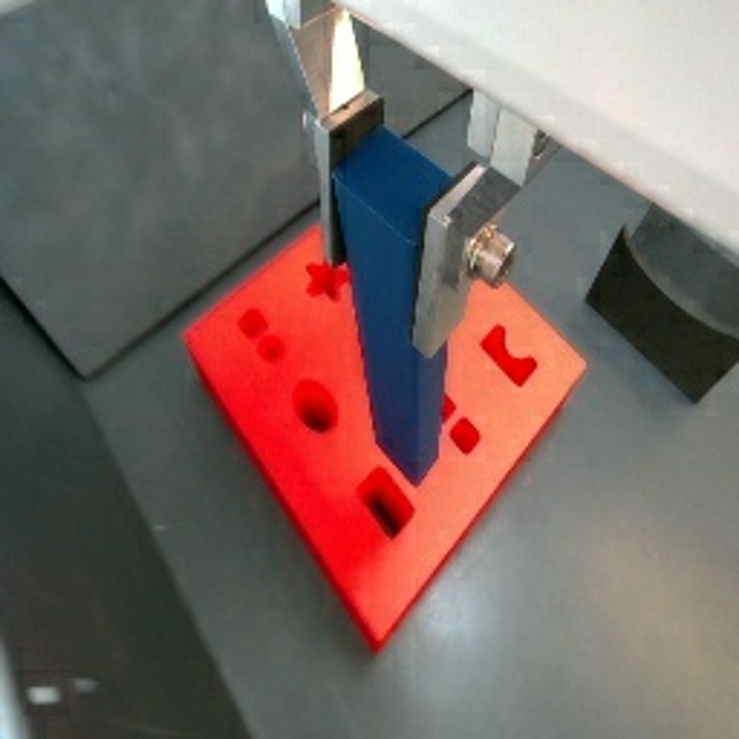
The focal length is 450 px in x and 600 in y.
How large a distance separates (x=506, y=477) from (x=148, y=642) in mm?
254

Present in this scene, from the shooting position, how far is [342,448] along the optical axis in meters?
0.32

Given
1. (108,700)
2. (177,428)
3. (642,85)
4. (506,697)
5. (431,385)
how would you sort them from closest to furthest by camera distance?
(642,85)
(431,385)
(108,700)
(506,697)
(177,428)

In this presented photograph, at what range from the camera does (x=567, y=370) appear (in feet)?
1.16

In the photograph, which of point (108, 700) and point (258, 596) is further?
point (258, 596)

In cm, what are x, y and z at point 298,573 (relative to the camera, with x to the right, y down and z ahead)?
(-4.6, 11.2, 33.7)

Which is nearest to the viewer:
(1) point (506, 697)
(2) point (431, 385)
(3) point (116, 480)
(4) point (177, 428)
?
(2) point (431, 385)

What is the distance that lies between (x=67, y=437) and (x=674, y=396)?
50.3 centimetres

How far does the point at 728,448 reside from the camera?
38.4cm

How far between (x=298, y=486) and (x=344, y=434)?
0.04 m

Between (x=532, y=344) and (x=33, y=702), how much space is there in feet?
1.14

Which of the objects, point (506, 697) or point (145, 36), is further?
point (145, 36)

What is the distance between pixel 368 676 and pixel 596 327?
0.32m

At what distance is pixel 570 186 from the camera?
51.5 cm

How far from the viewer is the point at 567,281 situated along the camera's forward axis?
457 millimetres

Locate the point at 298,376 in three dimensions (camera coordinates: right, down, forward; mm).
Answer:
(-47, 2, 347)

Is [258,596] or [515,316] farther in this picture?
[515,316]

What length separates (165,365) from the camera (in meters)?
0.41

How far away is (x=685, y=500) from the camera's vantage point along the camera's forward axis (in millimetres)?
364

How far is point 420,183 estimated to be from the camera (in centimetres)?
12.9

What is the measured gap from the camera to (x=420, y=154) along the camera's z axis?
0.14m

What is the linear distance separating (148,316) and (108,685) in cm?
26.1

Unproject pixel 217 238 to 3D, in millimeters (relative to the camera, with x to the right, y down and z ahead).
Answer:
(-139, -98, 438)
